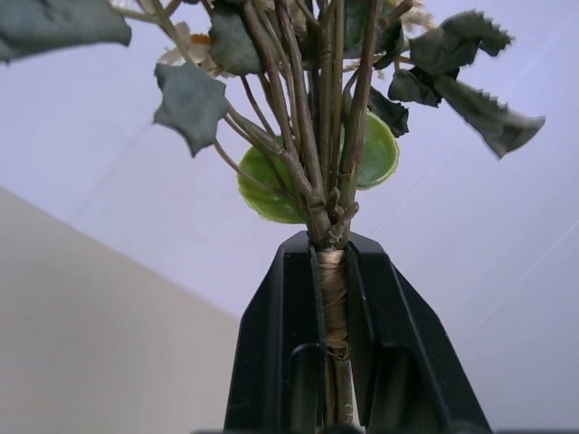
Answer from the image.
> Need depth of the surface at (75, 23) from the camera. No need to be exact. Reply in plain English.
Seen from the camera, the surface at (75, 23) lies at a depth of 7 centimetres.
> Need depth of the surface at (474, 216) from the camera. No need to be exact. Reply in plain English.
Seen from the camera, the surface at (474, 216) lies at a depth of 61 centimetres.
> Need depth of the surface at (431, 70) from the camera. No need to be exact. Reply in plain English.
Seen from the camera, the surface at (431, 70) lies at a depth of 10 centimetres.
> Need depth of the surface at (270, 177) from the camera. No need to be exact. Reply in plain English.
Seen from the camera, the surface at (270, 177) lies at a depth of 10 centimetres.
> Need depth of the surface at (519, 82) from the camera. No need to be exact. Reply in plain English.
Seen from the camera, the surface at (519, 82) lies at a depth of 53 centimetres.
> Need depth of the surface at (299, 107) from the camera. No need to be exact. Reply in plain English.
Seen from the camera, the surface at (299, 107) lies at a depth of 9 centimetres.
